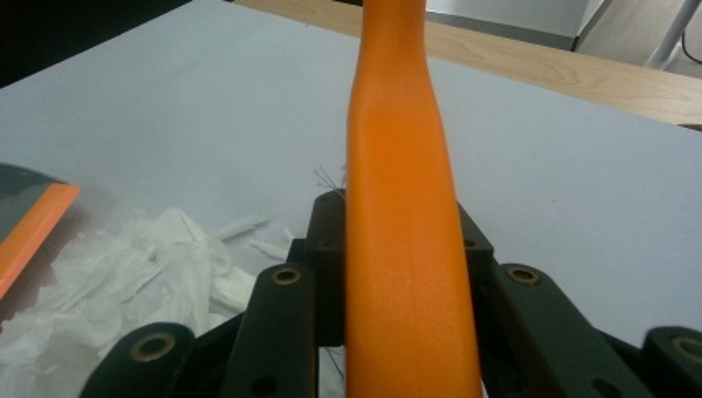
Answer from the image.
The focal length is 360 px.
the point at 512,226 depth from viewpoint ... 191 millimeters
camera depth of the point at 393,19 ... 103 millimeters
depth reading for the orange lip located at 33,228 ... 191 millimeters
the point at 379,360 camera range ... 63 millimeters
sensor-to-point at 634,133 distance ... 225 millimeters
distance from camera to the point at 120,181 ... 248 millimeters
